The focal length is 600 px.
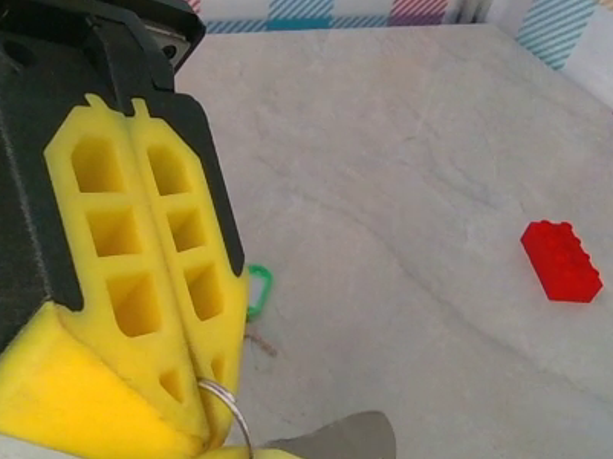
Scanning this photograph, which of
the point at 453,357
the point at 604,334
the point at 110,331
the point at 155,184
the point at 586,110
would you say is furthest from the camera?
the point at 586,110

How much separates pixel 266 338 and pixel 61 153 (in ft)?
0.952

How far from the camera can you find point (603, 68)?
699 mm

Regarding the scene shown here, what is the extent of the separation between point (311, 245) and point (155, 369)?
347 mm

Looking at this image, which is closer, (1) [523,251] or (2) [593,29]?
(1) [523,251]

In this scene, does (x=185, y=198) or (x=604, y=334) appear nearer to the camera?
(x=185, y=198)

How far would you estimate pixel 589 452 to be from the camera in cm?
35.5

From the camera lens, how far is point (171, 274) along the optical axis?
0.104 meters

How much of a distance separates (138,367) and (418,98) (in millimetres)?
582

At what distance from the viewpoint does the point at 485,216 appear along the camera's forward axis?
0.504 meters

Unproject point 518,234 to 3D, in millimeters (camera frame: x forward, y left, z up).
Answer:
(493, -166, -5)

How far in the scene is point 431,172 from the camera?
0.538m

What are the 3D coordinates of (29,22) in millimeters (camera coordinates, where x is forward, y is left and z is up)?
(100, 47, 36)

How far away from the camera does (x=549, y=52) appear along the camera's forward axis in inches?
29.83

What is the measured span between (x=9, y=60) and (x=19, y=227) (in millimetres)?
27

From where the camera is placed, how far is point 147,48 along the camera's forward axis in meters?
0.123

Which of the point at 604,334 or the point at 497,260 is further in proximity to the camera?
the point at 497,260

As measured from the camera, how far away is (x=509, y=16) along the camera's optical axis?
0.807 m

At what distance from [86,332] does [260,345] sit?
0.939 feet

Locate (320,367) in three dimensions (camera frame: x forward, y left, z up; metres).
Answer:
(0.360, -0.008, -0.083)

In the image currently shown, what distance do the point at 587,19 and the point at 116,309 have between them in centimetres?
74.1

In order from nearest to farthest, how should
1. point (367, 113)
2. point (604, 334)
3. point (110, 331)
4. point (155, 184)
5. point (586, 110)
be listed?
1. point (110, 331)
2. point (155, 184)
3. point (604, 334)
4. point (367, 113)
5. point (586, 110)

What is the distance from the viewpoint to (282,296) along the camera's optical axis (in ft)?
1.302
